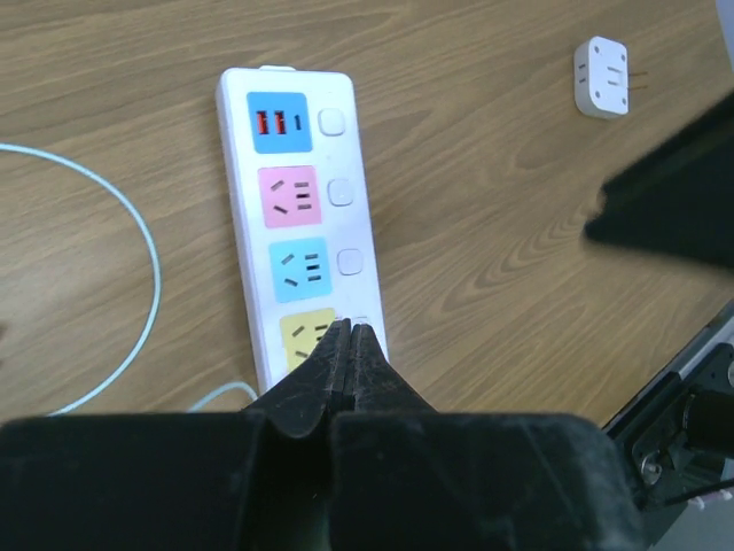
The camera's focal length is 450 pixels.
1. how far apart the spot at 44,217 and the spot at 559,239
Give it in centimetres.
That's roughly 36.9 cm.
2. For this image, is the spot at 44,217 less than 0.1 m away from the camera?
No.
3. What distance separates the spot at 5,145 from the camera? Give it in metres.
0.219 m, roughly.
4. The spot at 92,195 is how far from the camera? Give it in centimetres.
It's 23.6 cm away.
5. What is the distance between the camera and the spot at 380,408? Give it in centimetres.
The spot at 380,408 sits about 7.9 cm away.
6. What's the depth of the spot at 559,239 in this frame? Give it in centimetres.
Looks like 38.9 cm.
